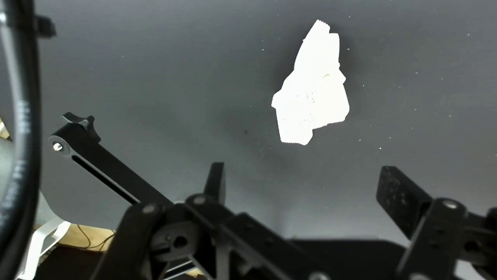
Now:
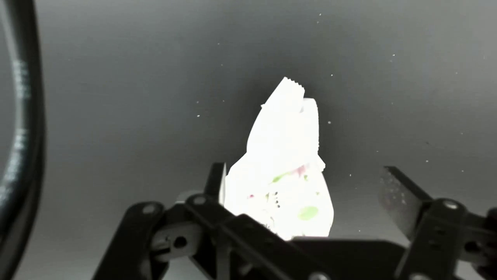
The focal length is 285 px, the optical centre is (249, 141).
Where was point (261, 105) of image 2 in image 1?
[303, 40]
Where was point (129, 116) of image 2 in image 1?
[219, 52]
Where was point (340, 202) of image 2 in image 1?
[357, 106]
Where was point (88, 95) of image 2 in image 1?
[195, 39]
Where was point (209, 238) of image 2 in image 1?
on the gripper
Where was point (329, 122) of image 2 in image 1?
[348, 49]
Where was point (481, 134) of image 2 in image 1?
[456, 52]
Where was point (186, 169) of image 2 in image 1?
[254, 86]
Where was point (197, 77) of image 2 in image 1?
[262, 24]
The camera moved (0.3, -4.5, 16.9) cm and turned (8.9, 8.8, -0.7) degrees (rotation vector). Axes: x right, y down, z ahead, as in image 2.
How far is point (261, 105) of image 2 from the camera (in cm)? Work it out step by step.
Same point in image 1: (303, 40)
Lens distortion: small
Corrected for the turn = (303, 40) rotated by (-8.9, -8.8, 0.7) degrees = (258, 89)
Shift in y = 89 - 105 = -16 px
Pixels from centre = 89 - 141 = -52 px
Depth = (focal length × move down - pixels from centre × move ahead) / shift = (285 × (-4.5) - (-52) × 16.9) / (-16) = (-1282.5 - (-878.8)) / (-16) = -403.7 / (-16) = 25.2 cm
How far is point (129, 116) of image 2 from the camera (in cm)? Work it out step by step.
Same point in image 1: (219, 52)
Lens distortion: small
Corrected for the turn = (219, 52) rotated by (-8.9, -8.8, 0.7) degrees = (176, 96)
Shift in x = 176 - 129 = 47 px
Pixels from centre = 176 - 249 = -73 px
Depth = (focal length × move right - pixels from centre × move ahead) / shift = (285 × 0.3 - (-73) × 16.9) / 47 = (85.5 - (-1233.7)) / 47 = 1319.2 / 47 = 28.1 cm
